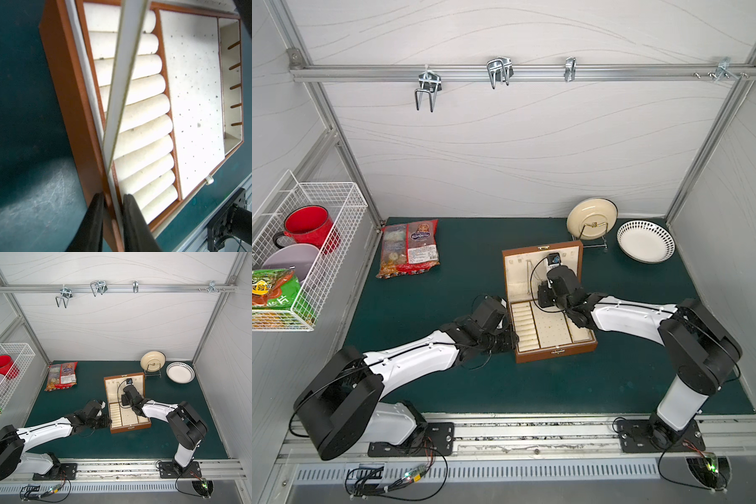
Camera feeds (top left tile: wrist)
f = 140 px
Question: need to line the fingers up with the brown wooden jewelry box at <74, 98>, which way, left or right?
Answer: left

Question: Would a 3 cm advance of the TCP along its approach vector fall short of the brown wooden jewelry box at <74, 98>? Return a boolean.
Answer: False

